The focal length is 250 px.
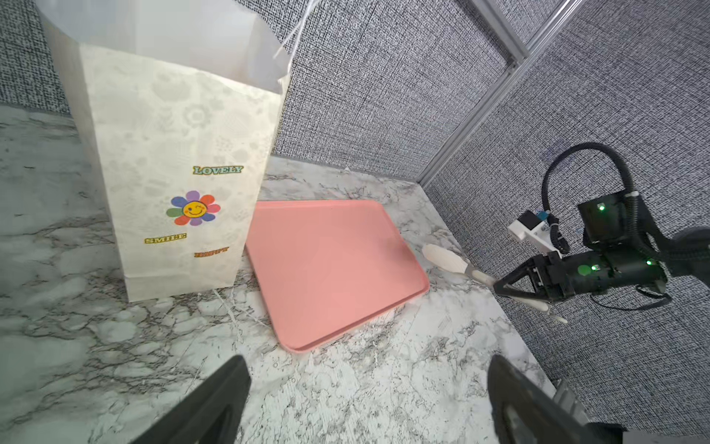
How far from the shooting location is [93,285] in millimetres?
283

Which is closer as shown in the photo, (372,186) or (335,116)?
(335,116)

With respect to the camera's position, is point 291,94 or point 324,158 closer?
point 291,94

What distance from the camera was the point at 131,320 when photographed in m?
0.281

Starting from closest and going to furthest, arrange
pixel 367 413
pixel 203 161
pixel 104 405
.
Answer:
pixel 203 161 < pixel 104 405 < pixel 367 413

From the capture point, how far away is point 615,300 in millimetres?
608

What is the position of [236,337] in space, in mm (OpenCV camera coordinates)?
(-171, 135, 326)

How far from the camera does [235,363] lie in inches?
3.30

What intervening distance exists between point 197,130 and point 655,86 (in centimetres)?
89.5

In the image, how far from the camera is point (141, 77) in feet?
0.494

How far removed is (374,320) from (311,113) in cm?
46.4

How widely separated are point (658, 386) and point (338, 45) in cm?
100.1

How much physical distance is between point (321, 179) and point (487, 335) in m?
0.551

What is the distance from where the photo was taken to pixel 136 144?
0.566 feet

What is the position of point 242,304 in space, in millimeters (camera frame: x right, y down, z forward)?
(-177, 102, 355)

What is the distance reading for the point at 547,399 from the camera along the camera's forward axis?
0.068 metres

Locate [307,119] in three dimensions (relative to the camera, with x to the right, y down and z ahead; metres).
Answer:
(-0.142, -0.247, 0.603)

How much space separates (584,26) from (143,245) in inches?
40.18

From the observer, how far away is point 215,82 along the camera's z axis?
17.4 centimetres

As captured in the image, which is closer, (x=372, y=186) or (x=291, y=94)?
(x=291, y=94)

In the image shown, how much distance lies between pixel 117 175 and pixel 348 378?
0.349 metres

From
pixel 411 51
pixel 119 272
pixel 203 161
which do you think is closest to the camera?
pixel 203 161

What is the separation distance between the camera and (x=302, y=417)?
0.313 meters
